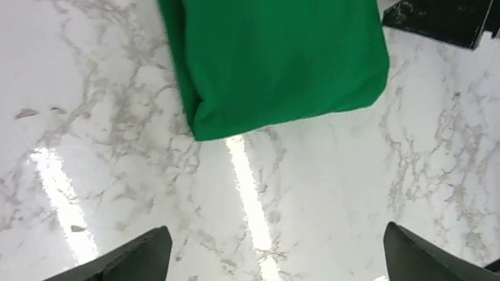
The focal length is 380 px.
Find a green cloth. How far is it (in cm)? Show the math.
Location: (277, 42)
Edges: (172, 49), (377, 15)
Apparent span = sqrt((377 - 172)**2 + (49 - 15)**2) = 208 px
Real span ~ 17.2 cm
Distance = focal length * real span / apparent span = 380 * 17.2 / 208 = 31.4 cm
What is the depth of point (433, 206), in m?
0.431
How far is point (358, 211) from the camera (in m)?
0.391
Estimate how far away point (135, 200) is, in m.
0.303
